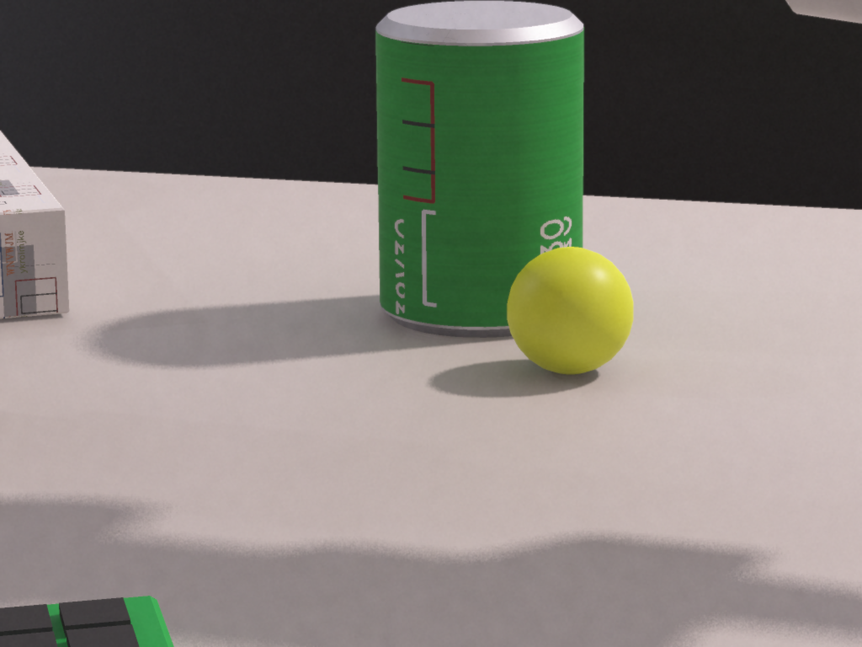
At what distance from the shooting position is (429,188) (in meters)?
0.980

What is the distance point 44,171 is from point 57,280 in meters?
0.261

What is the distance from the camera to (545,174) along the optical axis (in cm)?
98.1

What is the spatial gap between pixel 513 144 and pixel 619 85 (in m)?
0.569

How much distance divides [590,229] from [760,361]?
205mm

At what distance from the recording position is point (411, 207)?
38.85 inches

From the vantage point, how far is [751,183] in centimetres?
152.6

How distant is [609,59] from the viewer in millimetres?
1530

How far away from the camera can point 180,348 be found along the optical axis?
3.228ft

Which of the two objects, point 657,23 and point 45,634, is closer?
point 45,634

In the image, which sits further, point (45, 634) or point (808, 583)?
point (808, 583)

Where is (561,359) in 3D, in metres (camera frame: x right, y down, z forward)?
(0.044, 0.012, 0.931)

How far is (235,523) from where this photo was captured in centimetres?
80.4

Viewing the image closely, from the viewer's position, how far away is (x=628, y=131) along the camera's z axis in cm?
153.8

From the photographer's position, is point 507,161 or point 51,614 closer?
point 51,614

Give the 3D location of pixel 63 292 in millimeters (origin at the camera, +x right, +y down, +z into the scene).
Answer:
(-134, -11, 1023)

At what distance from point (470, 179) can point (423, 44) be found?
0.163ft

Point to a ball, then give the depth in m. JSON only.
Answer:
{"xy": [570, 310], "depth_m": 0.923}
